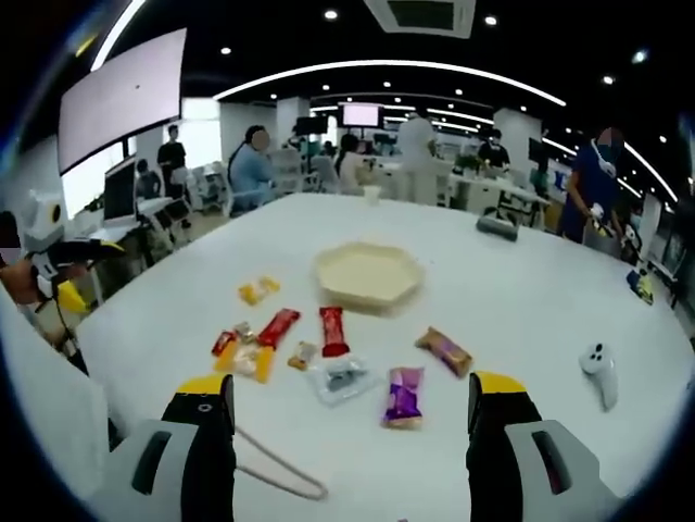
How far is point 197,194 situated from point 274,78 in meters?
2.83

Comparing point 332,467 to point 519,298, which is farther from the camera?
point 519,298

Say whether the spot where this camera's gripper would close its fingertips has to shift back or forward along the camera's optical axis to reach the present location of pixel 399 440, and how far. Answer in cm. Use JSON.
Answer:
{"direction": "forward", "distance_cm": 6.1}

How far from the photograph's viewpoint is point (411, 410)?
205 mm

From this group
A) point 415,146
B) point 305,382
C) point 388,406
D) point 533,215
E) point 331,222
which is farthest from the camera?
point 533,215

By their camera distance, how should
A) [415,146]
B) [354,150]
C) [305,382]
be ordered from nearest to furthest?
[305,382]
[415,146]
[354,150]

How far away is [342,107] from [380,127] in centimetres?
56.7

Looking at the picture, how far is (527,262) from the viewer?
0.55m

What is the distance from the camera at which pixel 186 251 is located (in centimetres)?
56.3

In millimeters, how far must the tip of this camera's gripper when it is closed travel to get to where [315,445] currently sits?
145

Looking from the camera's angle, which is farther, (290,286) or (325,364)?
(290,286)

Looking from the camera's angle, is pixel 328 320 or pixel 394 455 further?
pixel 328 320

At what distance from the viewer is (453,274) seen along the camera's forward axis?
48.2 cm

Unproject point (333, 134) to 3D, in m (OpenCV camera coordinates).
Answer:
(-0.401, -2.993, 4.458)

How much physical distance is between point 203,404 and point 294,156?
2.79 meters

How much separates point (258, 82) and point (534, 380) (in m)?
5.46

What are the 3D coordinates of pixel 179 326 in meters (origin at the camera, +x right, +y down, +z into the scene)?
(-0.300, 0.100, 0.310)

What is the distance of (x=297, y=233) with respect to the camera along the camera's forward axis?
2.199 ft

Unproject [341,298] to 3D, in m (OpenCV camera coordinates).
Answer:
(-0.017, 0.048, 0.378)

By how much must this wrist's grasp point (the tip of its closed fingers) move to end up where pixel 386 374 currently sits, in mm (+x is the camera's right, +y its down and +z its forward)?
(32, 77, 140)

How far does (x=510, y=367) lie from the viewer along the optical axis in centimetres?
25.7

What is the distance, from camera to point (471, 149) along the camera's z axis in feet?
15.71

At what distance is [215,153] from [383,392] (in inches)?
231.84

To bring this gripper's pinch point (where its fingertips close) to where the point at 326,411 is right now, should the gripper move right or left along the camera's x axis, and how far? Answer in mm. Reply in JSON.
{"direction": "left", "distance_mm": 40}

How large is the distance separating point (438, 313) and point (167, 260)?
71.2cm

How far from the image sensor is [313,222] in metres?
0.76

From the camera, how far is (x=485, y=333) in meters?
0.32
